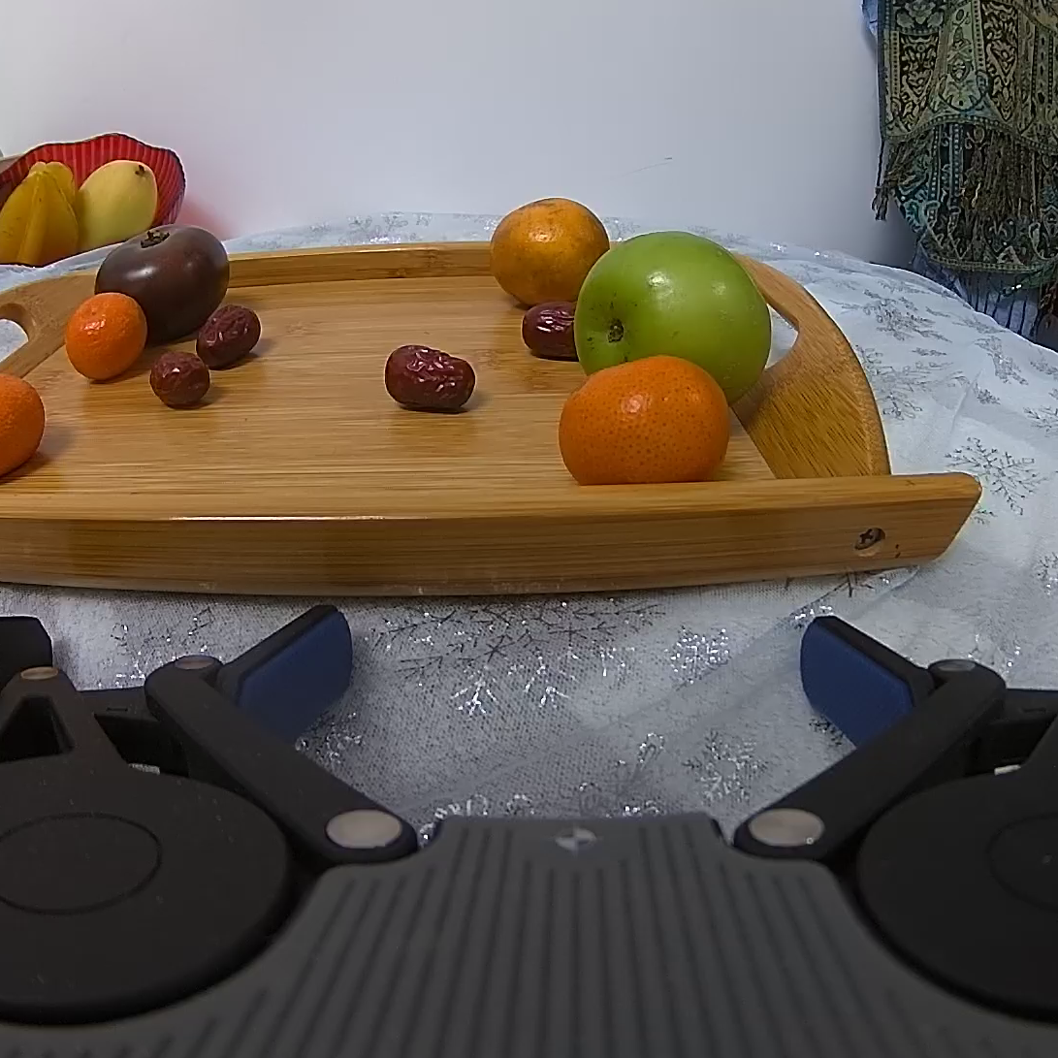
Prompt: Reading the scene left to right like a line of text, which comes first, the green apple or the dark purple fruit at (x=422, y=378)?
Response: the dark purple fruit

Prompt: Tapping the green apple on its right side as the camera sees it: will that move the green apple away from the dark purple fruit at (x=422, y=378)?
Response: no

